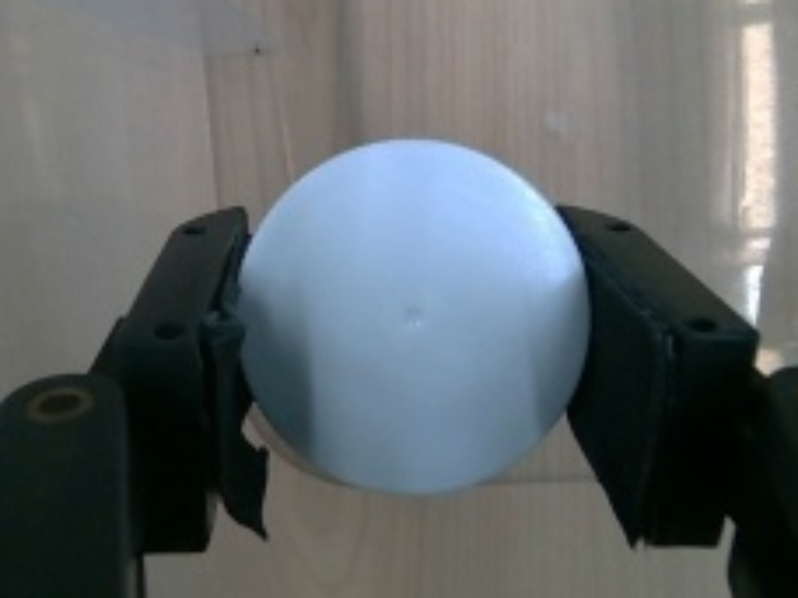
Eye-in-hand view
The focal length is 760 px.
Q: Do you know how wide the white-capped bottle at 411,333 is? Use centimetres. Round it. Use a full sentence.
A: Width-wise, the white-capped bottle at 411,333 comes in at 4 cm.
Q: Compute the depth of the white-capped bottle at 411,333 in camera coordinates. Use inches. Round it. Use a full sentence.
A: The white-capped bottle at 411,333 appears at a camera distance of 3 in.
